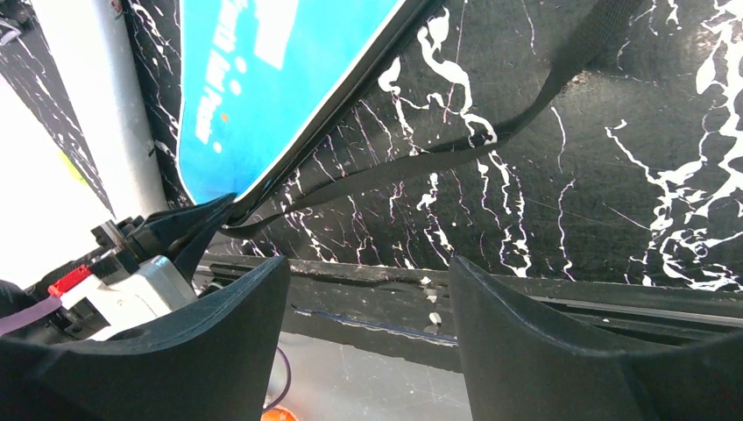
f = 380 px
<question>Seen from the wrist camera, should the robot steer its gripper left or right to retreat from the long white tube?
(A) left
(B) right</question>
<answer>B</answer>
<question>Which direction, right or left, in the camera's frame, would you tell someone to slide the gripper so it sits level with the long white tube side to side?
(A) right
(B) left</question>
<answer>B</answer>
